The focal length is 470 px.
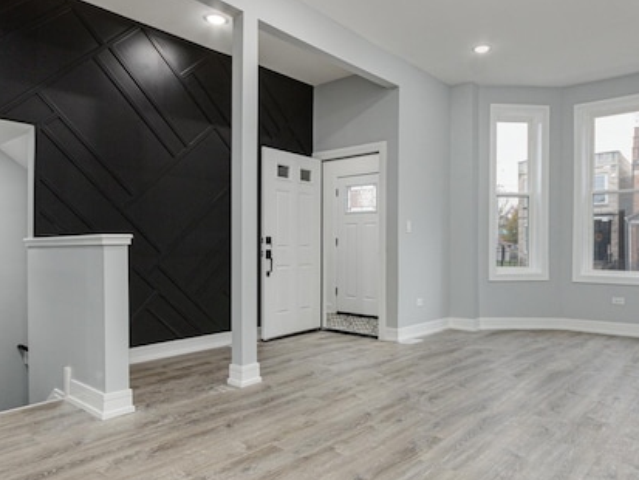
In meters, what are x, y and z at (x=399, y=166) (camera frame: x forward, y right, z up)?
(5.05, 0.89, 0.80)

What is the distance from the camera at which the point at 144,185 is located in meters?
4.51

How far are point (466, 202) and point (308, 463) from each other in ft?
13.5

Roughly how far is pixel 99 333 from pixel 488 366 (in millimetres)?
2977

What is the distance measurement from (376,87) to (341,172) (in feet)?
3.85

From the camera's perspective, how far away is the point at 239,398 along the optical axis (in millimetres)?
3276

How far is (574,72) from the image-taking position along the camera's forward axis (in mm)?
5117

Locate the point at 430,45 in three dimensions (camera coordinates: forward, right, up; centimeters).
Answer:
(466, 114, 197)

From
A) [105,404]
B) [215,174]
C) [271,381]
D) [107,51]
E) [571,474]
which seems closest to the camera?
[571,474]

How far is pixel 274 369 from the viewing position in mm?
4006

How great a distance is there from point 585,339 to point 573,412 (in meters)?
2.51

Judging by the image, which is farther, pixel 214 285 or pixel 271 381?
pixel 214 285

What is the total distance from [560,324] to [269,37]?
468cm

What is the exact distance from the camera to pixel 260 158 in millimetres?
5293

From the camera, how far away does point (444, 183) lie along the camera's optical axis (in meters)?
5.69

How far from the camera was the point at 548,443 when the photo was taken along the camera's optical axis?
239 centimetres

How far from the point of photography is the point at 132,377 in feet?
12.8

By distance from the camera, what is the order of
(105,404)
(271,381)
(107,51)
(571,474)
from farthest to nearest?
1. (107,51)
2. (271,381)
3. (105,404)
4. (571,474)

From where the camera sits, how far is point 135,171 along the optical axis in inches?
175

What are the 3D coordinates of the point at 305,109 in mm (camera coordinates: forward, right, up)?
(5880, -151, 1625)

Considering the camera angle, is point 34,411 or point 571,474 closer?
point 571,474

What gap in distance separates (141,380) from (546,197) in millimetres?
4828
